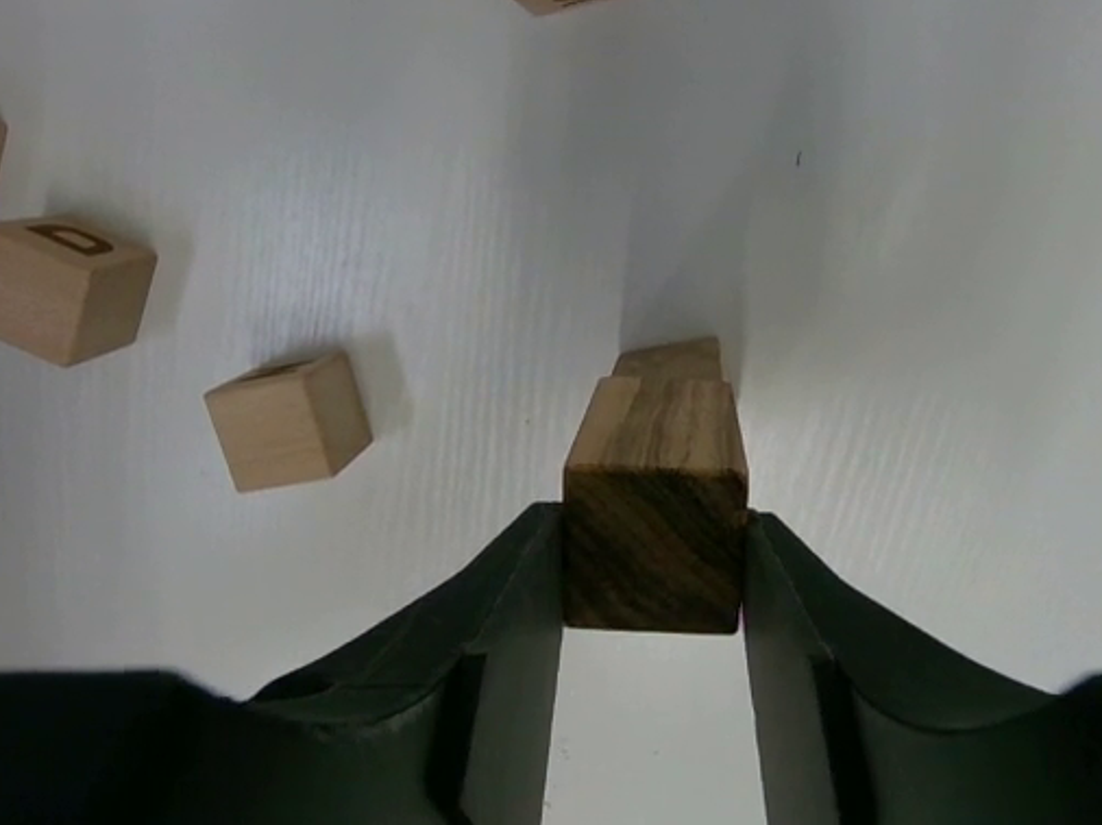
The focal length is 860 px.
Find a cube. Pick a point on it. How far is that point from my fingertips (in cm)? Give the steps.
Where the fingertips would meet: pixel (646, 533), depth ≈ 14.9 cm
Cube: pixel (654, 469), depth ≈ 13.6 cm
Ahead = object depth − fingertip depth = 13.6 − 14.9 = -1.3 cm
Right of the fingertips ≈ 0.1 cm
Down from the fingertips ≈ -1.2 cm
Straight-line distance = √(ahead² + right² + down²) = √((-1.3)² + 0.1² + (-1.2)²) = 1.8 cm
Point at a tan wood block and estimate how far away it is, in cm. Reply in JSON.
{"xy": [59, 288], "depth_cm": 22.2}
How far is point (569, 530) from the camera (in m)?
0.138
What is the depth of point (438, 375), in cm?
25.6
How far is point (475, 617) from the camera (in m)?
0.094
